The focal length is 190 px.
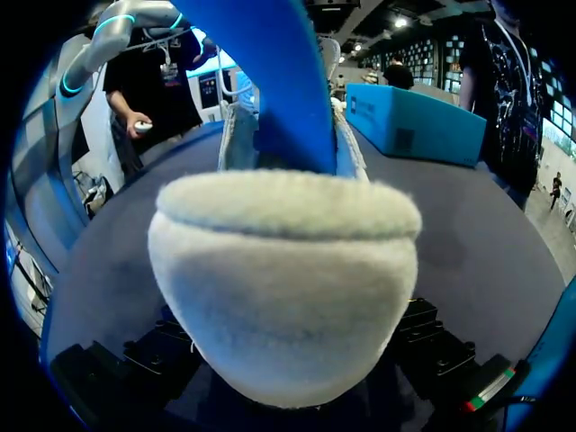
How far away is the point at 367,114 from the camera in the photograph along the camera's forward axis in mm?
387

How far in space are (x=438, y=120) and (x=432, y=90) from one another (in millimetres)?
6808

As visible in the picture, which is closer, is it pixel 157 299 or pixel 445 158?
pixel 157 299

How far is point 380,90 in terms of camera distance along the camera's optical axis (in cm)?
29.3

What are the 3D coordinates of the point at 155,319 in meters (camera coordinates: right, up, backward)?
(-0.123, -0.084, -0.108)

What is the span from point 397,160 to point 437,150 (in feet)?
0.389

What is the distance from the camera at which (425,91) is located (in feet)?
13.431

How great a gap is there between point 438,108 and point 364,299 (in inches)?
16.26

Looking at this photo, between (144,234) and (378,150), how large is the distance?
44.0 cm

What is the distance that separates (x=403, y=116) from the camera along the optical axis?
10.87 inches

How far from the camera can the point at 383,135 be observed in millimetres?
324

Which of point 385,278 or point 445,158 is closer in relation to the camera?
point 385,278

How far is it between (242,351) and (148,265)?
18.4 centimetres

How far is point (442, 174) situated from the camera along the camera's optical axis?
286 millimetres

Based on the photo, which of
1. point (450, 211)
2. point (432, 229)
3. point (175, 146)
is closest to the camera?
point (432, 229)

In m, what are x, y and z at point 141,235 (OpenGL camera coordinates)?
(-0.213, -0.019, -0.188)

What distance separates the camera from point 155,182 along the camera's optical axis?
0.307 meters

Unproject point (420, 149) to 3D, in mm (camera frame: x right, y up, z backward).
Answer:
(250, 149, -318)

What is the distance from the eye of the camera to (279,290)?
0.038 metres

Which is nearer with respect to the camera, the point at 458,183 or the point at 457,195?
the point at 457,195

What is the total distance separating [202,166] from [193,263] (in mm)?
362

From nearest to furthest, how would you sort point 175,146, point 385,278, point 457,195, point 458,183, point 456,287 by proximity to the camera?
1. point 385,278
2. point 456,287
3. point 457,195
4. point 458,183
5. point 175,146

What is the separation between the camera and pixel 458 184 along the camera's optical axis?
0.260 m
